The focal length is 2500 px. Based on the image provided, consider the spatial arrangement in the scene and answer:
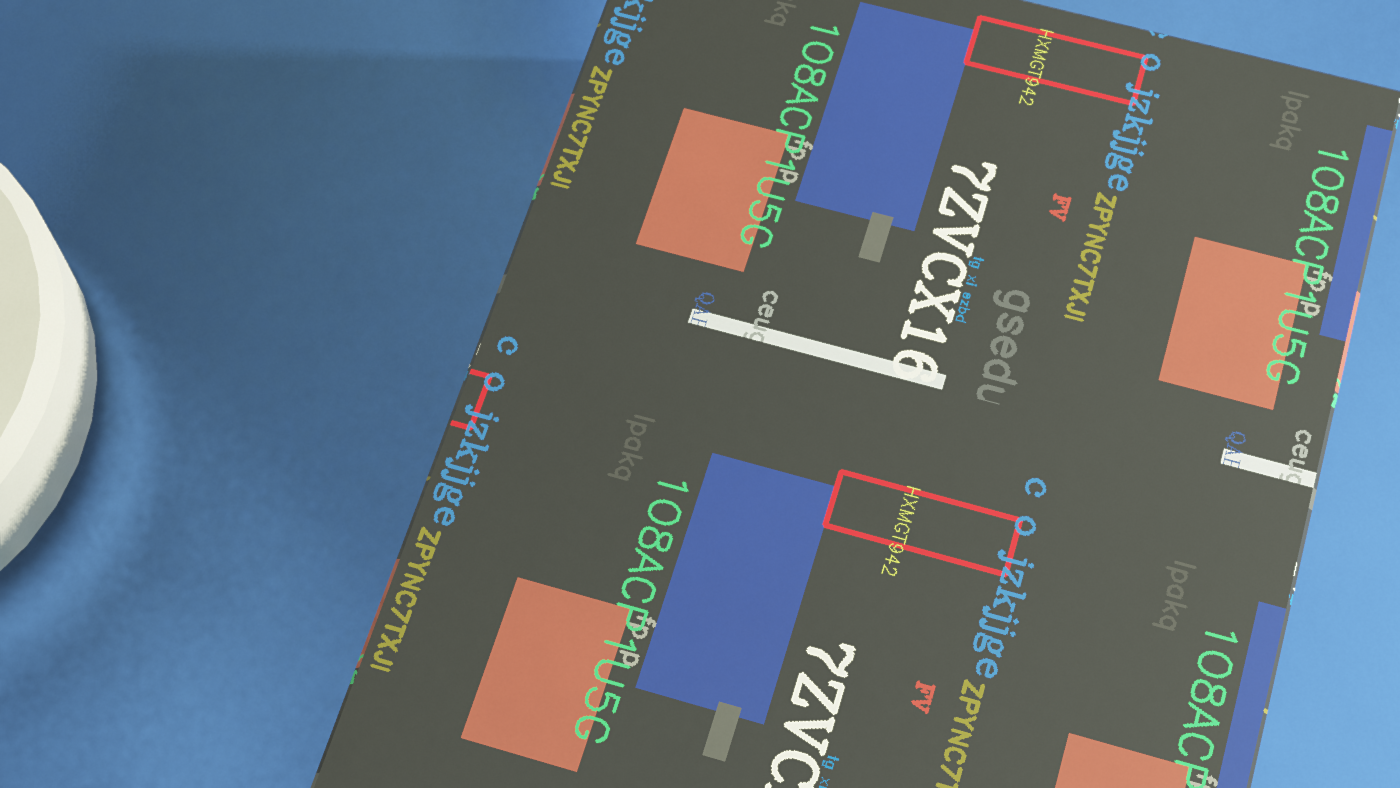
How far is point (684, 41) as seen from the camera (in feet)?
1.652

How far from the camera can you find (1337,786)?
0.500m

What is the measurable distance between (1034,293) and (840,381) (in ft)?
0.136

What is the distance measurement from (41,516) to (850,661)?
7.17 inches

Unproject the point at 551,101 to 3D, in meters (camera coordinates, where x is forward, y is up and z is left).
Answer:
(0.569, 0.067, 0.034)

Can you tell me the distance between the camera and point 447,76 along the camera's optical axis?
1.879 ft

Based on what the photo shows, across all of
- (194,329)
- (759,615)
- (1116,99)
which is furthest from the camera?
(194,329)

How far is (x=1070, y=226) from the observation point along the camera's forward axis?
19.06 inches

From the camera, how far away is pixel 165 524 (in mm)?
529

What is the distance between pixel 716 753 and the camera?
44.3 centimetres

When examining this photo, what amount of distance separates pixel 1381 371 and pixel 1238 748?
0.419ft

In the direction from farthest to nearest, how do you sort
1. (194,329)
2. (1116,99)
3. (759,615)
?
(194,329) > (1116,99) > (759,615)

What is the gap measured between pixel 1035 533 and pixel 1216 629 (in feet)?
0.120

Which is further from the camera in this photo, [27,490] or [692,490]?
[27,490]

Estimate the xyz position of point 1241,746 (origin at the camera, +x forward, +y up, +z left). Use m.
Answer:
(0.441, -0.062, -0.095)

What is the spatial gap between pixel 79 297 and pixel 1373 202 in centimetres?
27.0

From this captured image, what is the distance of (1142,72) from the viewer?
1.634 feet

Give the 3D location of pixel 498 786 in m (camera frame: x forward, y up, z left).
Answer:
(0.441, -0.069, 0.036)

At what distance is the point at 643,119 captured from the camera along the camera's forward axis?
0.496 meters

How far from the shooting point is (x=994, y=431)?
46.7 centimetres

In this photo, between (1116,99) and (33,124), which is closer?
(1116,99)

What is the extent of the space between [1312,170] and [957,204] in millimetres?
70
